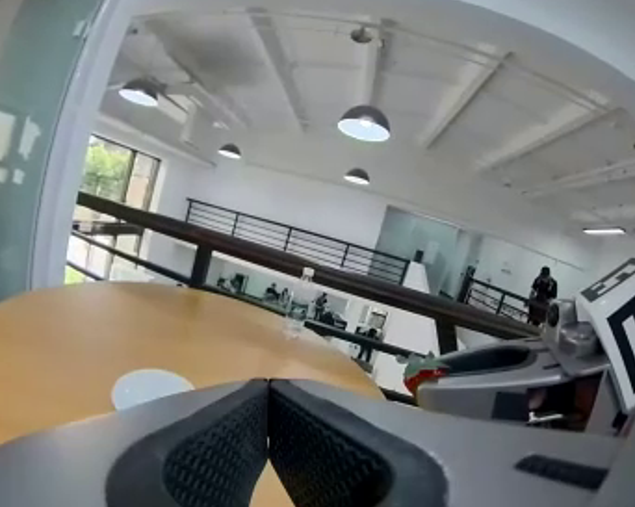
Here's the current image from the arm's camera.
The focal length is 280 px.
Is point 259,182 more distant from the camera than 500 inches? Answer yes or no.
no
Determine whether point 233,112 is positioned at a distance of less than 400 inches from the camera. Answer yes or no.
yes
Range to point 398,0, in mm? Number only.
1028
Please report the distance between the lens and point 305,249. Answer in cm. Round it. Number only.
627
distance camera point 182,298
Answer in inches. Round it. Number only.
36
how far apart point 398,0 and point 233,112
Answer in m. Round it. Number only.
5.30
